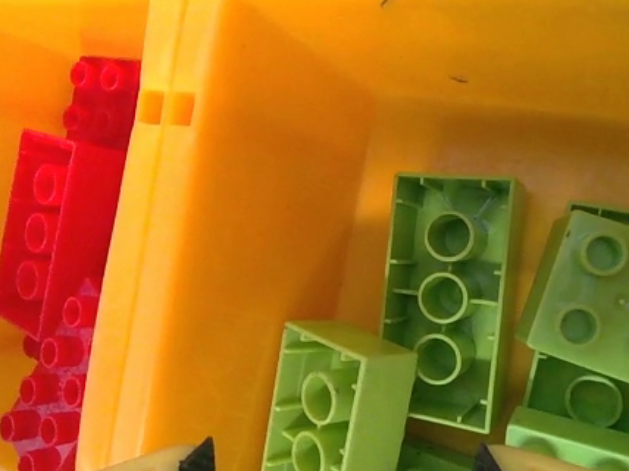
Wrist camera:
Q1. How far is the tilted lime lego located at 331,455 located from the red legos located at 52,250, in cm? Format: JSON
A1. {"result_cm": 11.3}

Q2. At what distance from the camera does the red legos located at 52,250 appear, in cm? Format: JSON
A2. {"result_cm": 19.0}

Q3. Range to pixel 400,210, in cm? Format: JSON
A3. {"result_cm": 15.4}

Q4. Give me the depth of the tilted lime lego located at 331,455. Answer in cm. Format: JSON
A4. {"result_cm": 14.1}

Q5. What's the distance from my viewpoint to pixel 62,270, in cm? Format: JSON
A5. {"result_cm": 18.3}

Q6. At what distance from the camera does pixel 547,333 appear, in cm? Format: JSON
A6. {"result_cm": 12.2}

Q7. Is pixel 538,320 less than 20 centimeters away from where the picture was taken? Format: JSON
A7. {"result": true}

